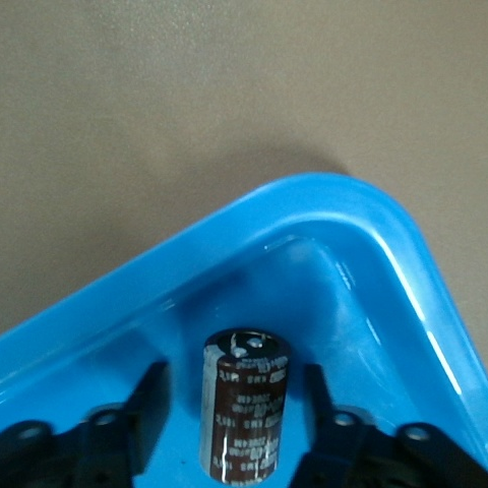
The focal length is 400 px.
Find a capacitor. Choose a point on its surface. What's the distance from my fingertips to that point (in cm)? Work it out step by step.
Where the fingertips would meet: pixel (236, 397), depth ≈ 16.4 cm
Capacitor: pixel (244, 417), depth ≈ 12.6 cm
Forward = object depth - fingertip depth = 12.6 - 16.4 = -3.8 cm
Right of the fingertips ≈ 0.5 cm
Down from the fingertips ≈ -0.8 cm
Straight-line distance = √(forward² + right² + down²) = √((-3.8)² + 0.5² + (-0.8)²) = 3.9 cm
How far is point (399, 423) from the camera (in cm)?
16.3
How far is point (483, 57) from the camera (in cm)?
13.6
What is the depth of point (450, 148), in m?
0.143
